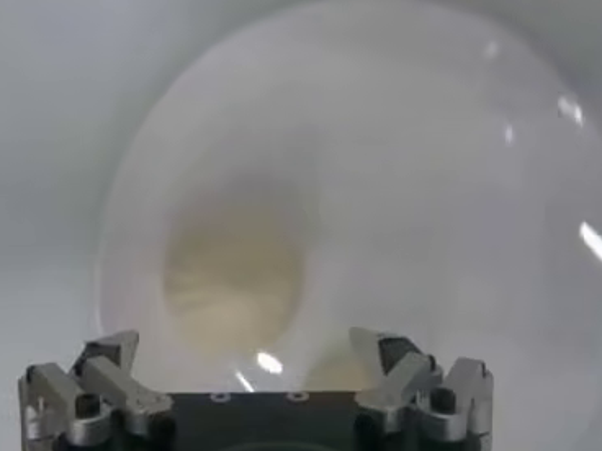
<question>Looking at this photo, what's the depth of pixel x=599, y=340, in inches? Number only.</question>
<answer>14.6</answer>
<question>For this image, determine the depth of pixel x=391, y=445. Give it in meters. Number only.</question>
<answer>0.156</answer>
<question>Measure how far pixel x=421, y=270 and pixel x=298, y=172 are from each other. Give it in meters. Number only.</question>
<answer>0.096</answer>
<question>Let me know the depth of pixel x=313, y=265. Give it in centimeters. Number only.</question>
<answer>32.5</answer>
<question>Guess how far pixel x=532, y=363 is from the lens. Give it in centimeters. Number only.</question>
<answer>36.0</answer>
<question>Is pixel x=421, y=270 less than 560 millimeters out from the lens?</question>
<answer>yes</answer>
